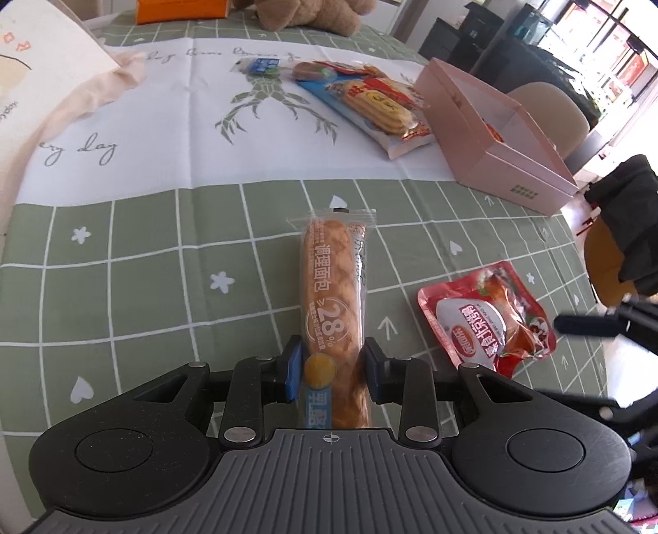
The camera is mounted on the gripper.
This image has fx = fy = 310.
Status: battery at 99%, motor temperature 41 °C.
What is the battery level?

99%

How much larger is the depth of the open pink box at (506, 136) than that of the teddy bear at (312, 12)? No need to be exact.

about 56 mm

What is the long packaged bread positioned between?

It is between the two black gripper jaws.

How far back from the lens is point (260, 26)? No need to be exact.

about 372 mm

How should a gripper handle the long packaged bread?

Grip it gently around the middle so that the soft bread isn't crushed.

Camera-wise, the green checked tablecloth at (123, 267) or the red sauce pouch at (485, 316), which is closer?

the green checked tablecloth

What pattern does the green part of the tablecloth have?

It has a grid of white lines with small white shapes such as hearts and flowers.

